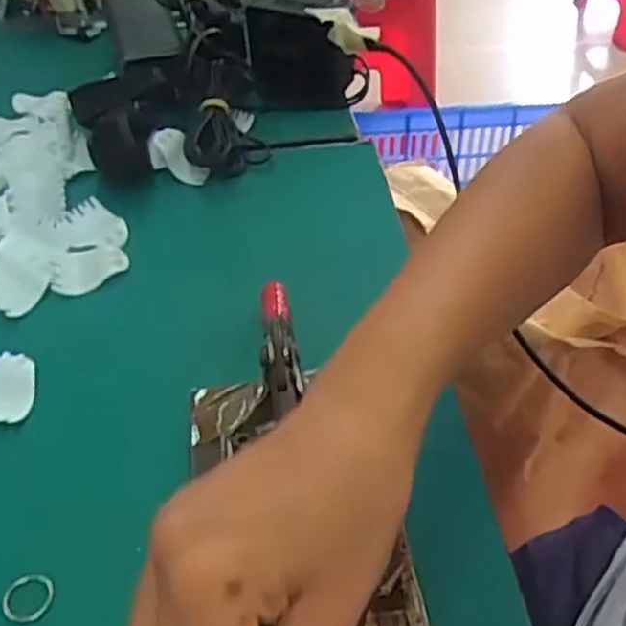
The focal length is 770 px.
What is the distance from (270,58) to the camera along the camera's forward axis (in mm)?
592

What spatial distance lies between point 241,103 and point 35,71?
0.760ft

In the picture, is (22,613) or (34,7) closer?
(22,613)

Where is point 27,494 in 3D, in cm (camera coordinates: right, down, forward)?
(-13.8, 8.8, 38.5)

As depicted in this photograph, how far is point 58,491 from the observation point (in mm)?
388

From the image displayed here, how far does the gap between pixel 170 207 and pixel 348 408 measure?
323mm

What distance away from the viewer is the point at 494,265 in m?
0.333

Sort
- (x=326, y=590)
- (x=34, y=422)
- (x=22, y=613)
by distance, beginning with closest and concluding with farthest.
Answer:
1. (x=326, y=590)
2. (x=22, y=613)
3. (x=34, y=422)

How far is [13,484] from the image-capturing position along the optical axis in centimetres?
38.7

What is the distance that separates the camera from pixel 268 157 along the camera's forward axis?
0.573 m

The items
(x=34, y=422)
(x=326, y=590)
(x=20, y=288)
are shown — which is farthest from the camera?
(x=20, y=288)

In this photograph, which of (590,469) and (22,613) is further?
(590,469)

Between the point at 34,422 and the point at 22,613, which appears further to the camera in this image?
the point at 34,422

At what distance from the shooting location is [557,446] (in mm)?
694

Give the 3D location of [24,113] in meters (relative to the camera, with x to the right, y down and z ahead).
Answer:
(-0.222, -0.155, 0.610)

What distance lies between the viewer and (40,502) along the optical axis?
1.256 ft

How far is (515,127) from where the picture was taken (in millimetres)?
1305

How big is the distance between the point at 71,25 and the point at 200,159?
26.8 cm

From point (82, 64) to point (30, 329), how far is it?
1.198ft

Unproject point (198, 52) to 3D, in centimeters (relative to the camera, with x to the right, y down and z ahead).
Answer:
(-8.4, -19.3, 57.4)

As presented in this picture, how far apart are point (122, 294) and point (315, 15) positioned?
0.869 feet

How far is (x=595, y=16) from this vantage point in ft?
8.419

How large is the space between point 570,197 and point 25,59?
547 mm
